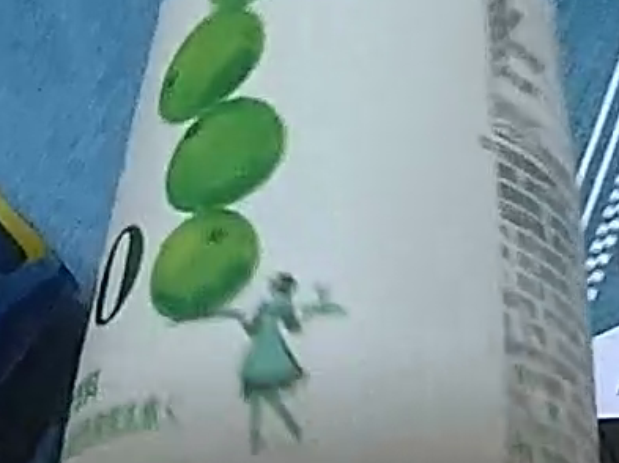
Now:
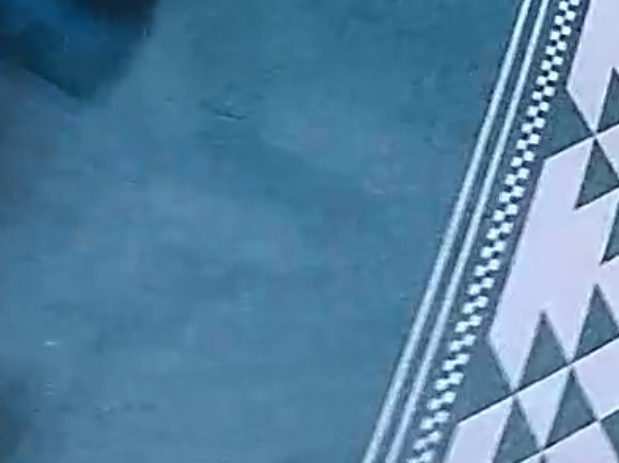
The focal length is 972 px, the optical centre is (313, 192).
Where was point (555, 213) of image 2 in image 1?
out of view
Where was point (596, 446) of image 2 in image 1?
out of view
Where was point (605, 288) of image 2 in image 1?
out of view
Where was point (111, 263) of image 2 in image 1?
out of view
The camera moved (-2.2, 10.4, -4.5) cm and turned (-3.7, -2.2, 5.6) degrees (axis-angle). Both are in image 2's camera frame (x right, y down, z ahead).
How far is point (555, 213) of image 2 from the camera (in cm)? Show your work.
In image 1: out of view, so can't triangulate
Depth by eye ≈ 17.0 cm
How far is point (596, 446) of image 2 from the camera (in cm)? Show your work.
In image 1: out of view, so can't triangulate
Depth by eye ≈ 15.6 cm
